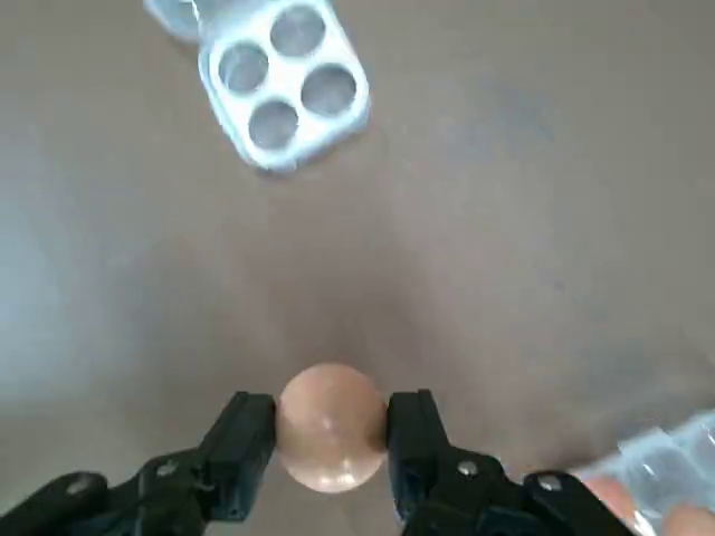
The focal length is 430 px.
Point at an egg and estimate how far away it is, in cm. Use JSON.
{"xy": [330, 427], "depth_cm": 12.5}
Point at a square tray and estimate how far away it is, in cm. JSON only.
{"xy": [282, 87], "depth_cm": 30.3}
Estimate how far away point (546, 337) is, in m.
0.324
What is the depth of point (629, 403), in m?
0.320
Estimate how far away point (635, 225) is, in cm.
30.7
